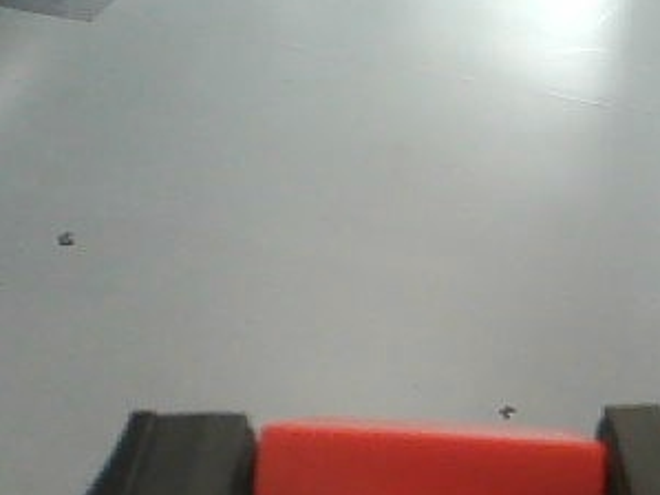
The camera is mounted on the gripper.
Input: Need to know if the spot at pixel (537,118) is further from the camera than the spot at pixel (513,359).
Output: Yes
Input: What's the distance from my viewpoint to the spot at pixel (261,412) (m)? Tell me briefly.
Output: About 1.49 meters from the camera.
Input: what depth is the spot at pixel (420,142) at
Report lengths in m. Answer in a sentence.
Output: It's about 2.04 meters away.
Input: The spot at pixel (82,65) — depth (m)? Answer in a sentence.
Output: Its depth is about 2.23 meters.
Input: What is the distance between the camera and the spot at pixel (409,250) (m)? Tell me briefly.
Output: About 1.77 meters.
